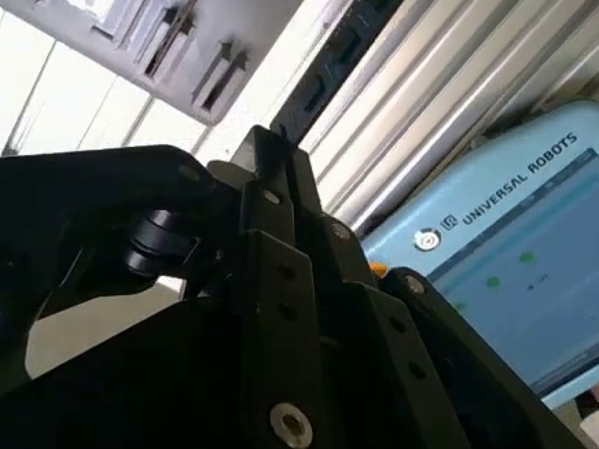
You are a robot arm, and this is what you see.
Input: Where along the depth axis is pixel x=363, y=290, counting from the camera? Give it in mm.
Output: 98
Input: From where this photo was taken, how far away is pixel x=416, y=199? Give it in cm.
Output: 34.1
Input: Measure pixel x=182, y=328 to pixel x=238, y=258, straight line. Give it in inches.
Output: 0.6
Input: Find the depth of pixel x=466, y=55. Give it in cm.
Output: 32.0
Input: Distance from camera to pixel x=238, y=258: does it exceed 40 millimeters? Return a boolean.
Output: True
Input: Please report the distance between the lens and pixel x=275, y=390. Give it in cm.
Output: 6.7
